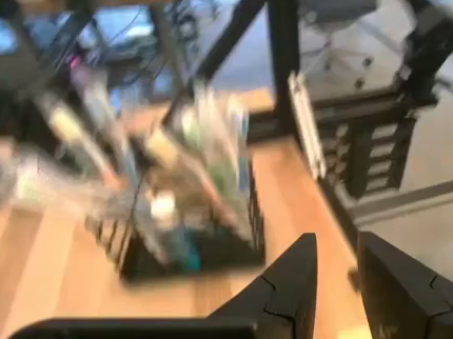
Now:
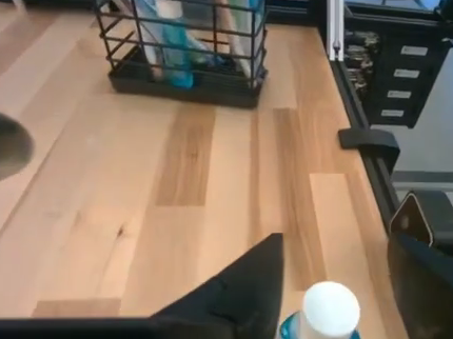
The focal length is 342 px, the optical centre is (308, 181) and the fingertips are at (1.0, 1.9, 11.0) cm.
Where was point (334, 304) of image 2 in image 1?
out of view
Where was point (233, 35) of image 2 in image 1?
[230, 215]
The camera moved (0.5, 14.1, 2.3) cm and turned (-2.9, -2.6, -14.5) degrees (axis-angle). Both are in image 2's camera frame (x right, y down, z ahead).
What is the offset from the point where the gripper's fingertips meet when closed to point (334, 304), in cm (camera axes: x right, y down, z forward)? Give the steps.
Same point in image 1: out of view, so can't triangulate
Depth: about 12.8 cm
Right of the camera = (x - centre x) * depth / focal length = (334 - 308) * 12.8 / 342 = 1.0 cm
Down from the camera = (y - centre y) * depth / focal length = (304 - 181) * 12.8 / 342 = 4.6 cm
Offset = (right, down, depth) - fingertips = (1.0, 4.6, 12.8) - (1.0, 1.9, 11.0) = (0.0, 2.7, 1.8) cm
Between the fingers? no
